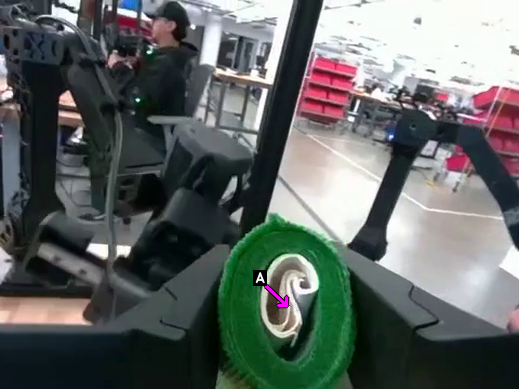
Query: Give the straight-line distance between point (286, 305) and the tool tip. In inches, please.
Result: 1.1 inches.
